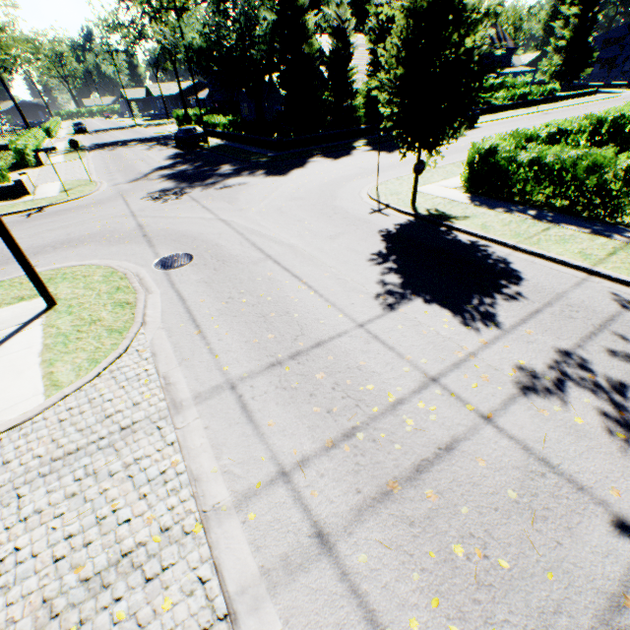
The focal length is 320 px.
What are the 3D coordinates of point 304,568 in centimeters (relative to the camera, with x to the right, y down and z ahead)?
(-10, 255, 317)

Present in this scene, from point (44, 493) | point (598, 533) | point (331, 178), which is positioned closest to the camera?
point (598, 533)

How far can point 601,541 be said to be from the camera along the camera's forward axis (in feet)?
10.5

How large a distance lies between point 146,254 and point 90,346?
180 inches

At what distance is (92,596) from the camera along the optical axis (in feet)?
10.1

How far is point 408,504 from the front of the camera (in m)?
3.58

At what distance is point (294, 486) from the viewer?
382 cm

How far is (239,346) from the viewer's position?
19.7ft

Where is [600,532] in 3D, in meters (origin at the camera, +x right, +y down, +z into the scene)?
(2.95, 2.24, 3.25)

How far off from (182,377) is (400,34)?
10863 mm

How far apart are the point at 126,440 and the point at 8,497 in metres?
1.36

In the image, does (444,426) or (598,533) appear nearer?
(598,533)

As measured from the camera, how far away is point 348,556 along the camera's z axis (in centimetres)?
322

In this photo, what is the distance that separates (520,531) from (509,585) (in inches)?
21.5

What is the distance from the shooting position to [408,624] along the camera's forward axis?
2795mm

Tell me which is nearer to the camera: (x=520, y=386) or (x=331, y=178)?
(x=520, y=386)

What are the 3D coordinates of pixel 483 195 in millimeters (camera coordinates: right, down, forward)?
(6448, -4568, 12031)

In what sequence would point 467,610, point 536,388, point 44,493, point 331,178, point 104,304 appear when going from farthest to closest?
1. point 331,178
2. point 104,304
3. point 536,388
4. point 44,493
5. point 467,610

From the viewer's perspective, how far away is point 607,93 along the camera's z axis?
47250 mm

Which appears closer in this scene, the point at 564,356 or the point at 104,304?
the point at 564,356

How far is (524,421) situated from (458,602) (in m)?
2.43

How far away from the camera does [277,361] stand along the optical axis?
220 inches

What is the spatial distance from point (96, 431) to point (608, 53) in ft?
340
